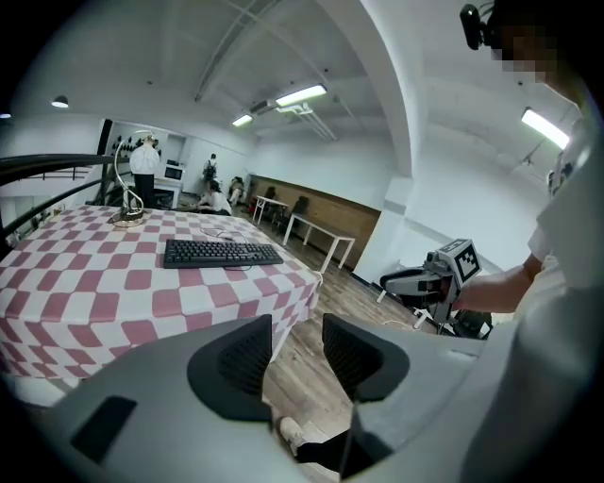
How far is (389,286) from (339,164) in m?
3.68

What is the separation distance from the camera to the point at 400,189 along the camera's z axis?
219.8 centimetres

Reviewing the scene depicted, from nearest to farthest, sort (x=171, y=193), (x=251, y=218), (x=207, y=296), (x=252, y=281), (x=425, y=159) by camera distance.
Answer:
(x=207, y=296) → (x=252, y=281) → (x=171, y=193) → (x=425, y=159) → (x=251, y=218)

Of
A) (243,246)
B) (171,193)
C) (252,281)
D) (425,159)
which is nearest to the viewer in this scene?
(252,281)

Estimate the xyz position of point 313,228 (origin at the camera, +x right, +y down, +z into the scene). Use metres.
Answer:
(0.355, -0.392, 3.862)

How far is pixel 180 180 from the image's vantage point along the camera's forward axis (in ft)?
5.90

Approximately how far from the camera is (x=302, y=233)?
13.660 feet

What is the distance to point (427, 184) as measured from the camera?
2.02m

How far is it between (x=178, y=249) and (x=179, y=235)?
19.4 centimetres

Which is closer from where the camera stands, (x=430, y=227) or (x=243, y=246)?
(x=243, y=246)

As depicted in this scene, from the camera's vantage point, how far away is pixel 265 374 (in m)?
0.75

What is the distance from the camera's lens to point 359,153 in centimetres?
289.9

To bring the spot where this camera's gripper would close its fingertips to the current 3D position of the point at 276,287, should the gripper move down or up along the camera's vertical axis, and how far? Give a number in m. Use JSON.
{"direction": "down", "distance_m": 0.095}

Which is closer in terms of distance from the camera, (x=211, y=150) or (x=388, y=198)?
(x=388, y=198)

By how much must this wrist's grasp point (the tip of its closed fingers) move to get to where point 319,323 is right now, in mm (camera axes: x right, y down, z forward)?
(190, 793, 1288)

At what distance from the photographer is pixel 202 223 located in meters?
0.74

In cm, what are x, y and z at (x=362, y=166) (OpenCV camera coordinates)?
(140.1, -173.3, 286.8)

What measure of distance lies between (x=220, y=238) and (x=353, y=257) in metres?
2.96

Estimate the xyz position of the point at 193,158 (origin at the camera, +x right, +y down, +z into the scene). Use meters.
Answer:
(-4.124, -3.304, 4.319)

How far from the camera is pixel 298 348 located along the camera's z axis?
1.04 meters

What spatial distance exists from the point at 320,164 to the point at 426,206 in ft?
8.89

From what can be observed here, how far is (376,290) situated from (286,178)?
4.01 m

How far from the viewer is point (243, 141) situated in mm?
5192

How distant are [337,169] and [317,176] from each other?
23.04 inches

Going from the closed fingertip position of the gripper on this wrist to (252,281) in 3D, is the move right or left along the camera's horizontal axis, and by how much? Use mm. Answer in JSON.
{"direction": "left", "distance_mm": 165}

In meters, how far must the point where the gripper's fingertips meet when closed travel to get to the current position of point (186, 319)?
0.33

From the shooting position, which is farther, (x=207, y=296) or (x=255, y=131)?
(x=255, y=131)
